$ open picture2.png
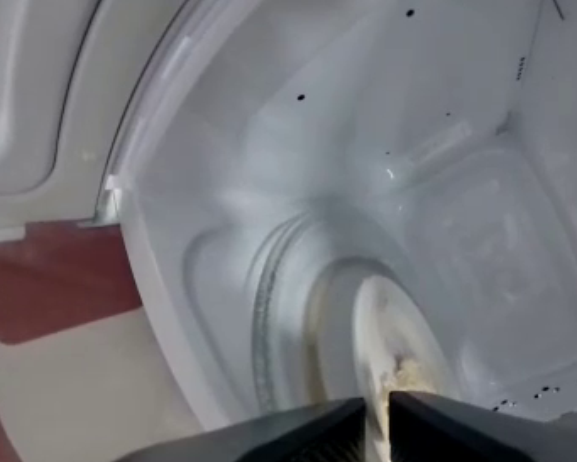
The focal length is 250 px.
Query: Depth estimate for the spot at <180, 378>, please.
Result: roughly 9.4 cm
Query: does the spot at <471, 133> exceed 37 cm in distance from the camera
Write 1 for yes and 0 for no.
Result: 0
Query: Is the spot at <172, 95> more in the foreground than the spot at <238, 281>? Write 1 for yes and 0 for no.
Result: 1
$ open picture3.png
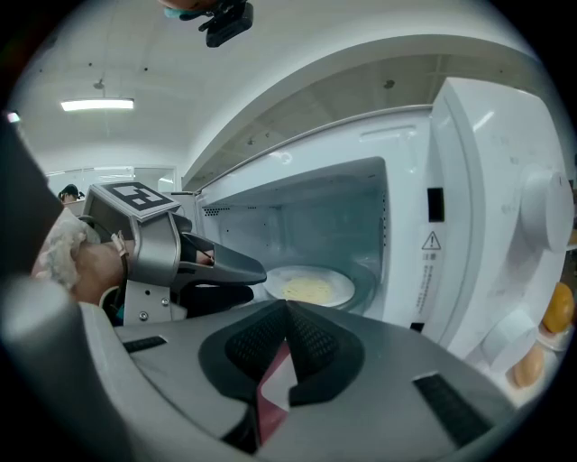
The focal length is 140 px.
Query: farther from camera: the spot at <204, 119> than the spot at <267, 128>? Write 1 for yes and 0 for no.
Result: 0
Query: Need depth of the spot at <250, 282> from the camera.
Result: roughly 13.4 cm
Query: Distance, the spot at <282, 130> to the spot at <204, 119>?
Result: roughly 166.7 cm
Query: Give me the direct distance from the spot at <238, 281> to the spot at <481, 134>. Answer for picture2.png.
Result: roughly 25.4 cm
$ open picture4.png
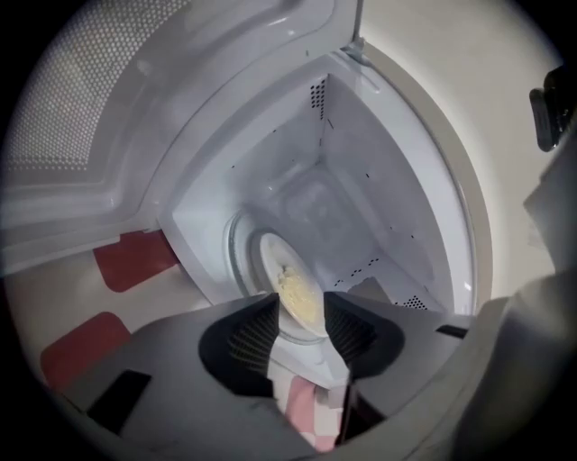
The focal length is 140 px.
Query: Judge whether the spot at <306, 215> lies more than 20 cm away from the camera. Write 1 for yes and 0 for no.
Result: 1
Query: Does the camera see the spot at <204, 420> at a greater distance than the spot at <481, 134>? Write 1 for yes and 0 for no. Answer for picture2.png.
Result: 0
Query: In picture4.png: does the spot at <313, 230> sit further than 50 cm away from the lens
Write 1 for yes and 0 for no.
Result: 0
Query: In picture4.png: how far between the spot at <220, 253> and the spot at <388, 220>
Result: roughly 24.9 cm
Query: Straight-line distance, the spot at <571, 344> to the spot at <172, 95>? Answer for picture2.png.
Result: roughly 37.0 cm
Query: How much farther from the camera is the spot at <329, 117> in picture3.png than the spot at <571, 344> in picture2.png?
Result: 209.0 cm
